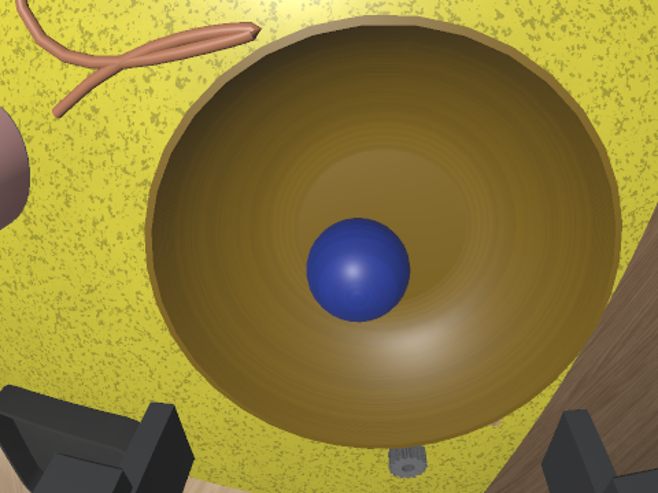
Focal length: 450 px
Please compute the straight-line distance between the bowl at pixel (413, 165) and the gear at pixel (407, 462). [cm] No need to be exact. 18 centimetres.
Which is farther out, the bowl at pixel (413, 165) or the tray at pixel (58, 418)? The tray.
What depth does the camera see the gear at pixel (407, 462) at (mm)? 254 millimetres.
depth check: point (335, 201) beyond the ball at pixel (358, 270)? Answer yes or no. Yes.
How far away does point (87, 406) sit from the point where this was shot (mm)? 277 millimetres.
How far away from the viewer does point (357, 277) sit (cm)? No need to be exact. 16 centimetres.
